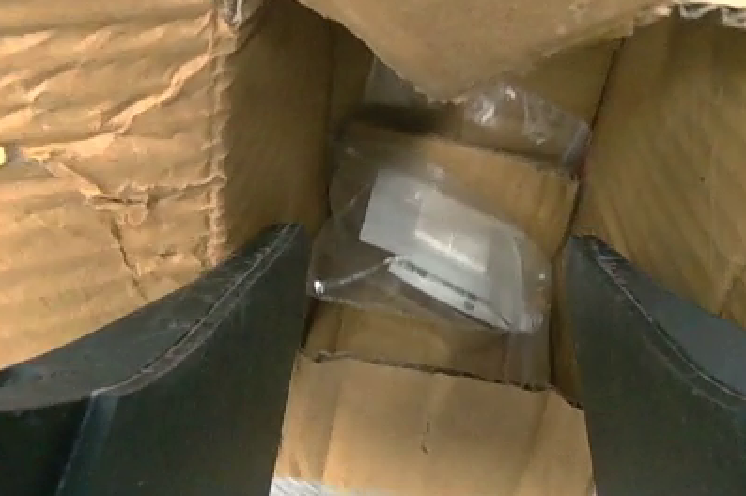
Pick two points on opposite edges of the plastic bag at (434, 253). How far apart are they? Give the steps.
Real size ~ 2.9 cm
Edges: (424, 316), (448, 179)
Size in the image = sqrt((448 - 424)**2 + (316 - 179)**2) = 139 px
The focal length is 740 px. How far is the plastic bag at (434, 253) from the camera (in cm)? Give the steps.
Depth = focal length * real size / size in the image = 740 * 2.9 / 139 = 15.4 cm
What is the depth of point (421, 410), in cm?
14.8
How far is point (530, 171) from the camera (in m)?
0.16
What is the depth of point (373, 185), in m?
0.16
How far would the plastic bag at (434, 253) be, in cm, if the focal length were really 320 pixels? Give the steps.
Depth = focal length * real size / size in the image = 320 * 2.9 / 139 = 6.7 cm
